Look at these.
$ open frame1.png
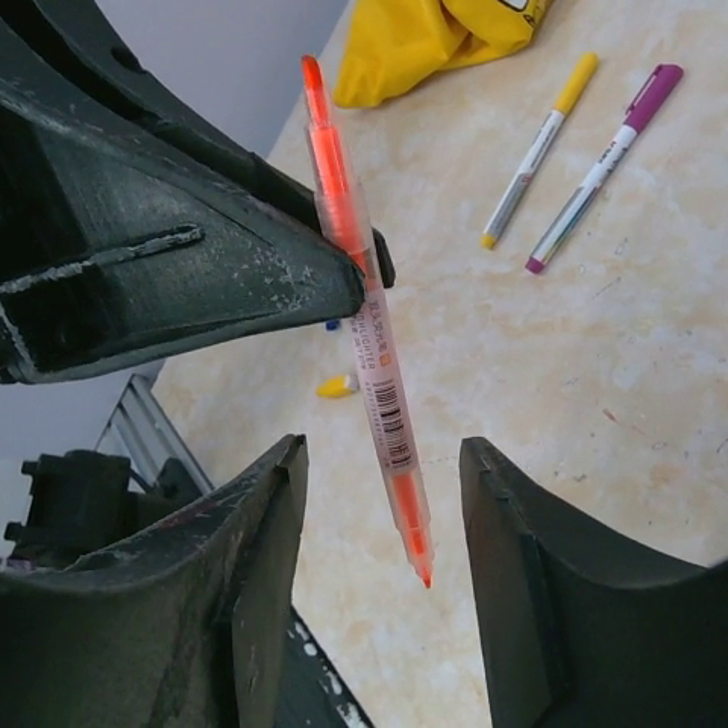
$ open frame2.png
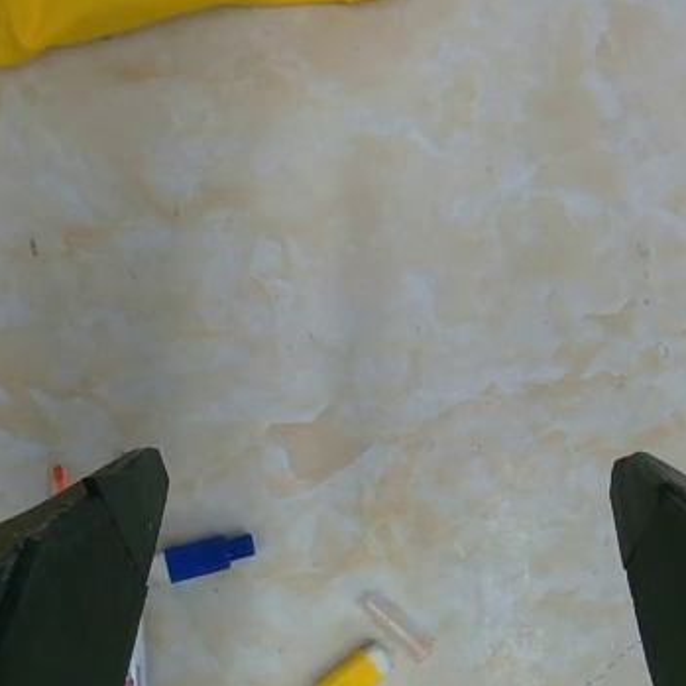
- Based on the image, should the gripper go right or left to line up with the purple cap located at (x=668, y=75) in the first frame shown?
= right
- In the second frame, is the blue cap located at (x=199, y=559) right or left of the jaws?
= left
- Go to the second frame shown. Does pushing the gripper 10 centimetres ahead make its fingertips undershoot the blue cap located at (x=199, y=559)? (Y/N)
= N
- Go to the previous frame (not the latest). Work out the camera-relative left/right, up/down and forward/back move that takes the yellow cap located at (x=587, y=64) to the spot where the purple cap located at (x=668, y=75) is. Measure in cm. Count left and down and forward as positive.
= [-3.1, 3.0, -4.7]
